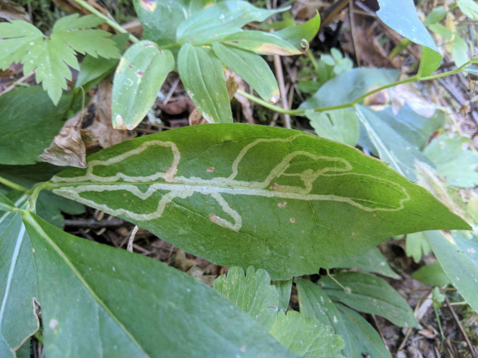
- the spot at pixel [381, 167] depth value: 8.0 cm
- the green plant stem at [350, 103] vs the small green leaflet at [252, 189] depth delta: 2.8 cm
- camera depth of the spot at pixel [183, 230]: 9.0 cm
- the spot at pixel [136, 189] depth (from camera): 9.0 cm
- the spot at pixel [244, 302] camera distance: 8.5 cm
